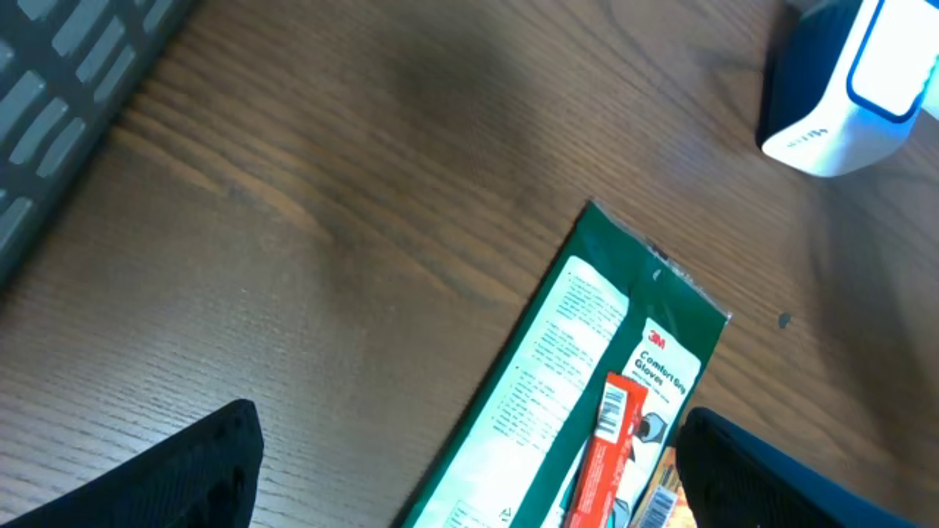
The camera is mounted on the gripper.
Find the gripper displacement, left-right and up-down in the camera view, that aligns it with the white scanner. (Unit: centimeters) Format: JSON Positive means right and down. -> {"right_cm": 27.0, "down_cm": -5.4}
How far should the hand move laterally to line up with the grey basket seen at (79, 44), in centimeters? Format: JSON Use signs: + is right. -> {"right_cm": -13.1}
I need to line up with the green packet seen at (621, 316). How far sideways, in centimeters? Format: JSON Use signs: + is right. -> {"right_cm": 9.7}
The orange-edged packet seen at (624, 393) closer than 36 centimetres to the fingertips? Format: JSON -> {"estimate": true}
